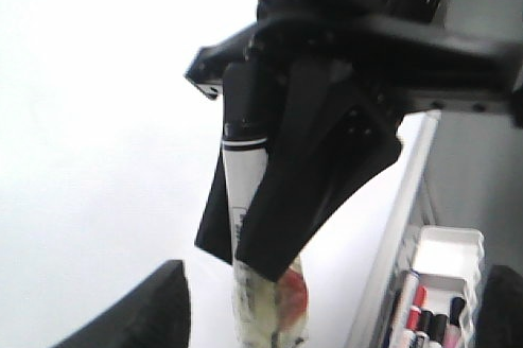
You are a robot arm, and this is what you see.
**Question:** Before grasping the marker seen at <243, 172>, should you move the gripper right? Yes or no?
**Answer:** no

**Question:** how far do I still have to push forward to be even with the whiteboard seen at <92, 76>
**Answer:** Roughly 303 millimetres ahead of the tips.

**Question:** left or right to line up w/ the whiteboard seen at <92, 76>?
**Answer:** Pretty sure it's left.

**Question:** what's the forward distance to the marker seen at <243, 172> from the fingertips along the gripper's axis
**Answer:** Estimated 75 millimetres.

